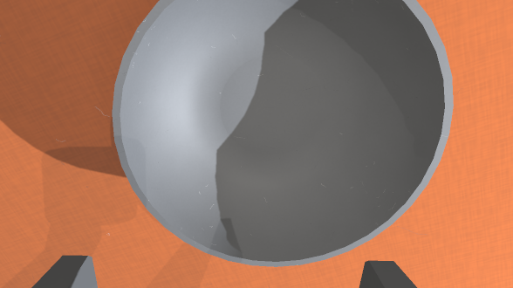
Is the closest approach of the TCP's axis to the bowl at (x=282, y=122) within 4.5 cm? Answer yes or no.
yes
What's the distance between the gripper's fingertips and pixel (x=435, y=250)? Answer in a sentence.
Measured from the fingertips, pixel (x=435, y=250) is 18.4 cm away.
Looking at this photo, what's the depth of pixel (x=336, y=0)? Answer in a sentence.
Pixel (x=336, y=0) appears at a camera distance of 13.9 cm.
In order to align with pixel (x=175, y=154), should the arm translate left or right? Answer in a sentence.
Measured against the claw, pixel (x=175, y=154) lies left.
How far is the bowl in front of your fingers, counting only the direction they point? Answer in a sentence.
The forward distance from the fingertips along the approach axis to the bowl is 11.0 cm.
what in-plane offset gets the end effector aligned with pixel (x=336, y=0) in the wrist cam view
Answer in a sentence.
Getting the TCP in line with pixel (x=336, y=0) takes 4.0 cm to the right and 5.0 cm up.
